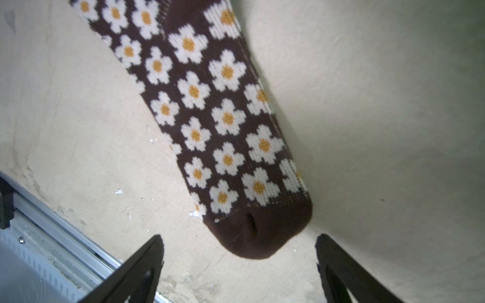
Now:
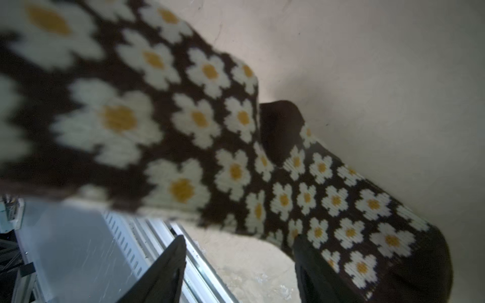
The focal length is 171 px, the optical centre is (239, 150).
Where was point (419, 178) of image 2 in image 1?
[299, 146]
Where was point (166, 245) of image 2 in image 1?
[94, 269]
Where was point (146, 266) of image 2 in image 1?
[82, 295]
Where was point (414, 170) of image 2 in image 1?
[292, 138]
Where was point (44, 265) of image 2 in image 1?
out of view
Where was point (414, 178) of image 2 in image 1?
[295, 147]
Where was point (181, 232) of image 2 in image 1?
[103, 253]
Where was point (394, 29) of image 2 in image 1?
out of view
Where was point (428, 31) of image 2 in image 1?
out of view
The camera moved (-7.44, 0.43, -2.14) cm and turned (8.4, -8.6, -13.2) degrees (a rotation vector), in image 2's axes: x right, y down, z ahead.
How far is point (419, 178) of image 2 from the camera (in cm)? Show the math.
In image 1: (299, 146)
Lens distortion: small
Without the rotation = (299, 146) rotated by (-8.4, 8.6, 13.2) degrees = (327, 190)
Shift in x = 327 - 419 = -92 px
Pixels from centre = 327 - 239 = 88 px
Depth = (focal length · move right - pixels from centre · move ahead) / shift = (171 · (-7.44) - 88 · (-2.14)) / (-92) = (-1272.24 - (-188.32)) / (-92) = -1083.92 / (-92) = 11.8 cm
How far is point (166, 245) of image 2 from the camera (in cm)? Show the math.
In image 1: (94, 269)
Lens distortion: small, but non-square pixels can throw off triangulation
Depth ≈ 23.7 cm
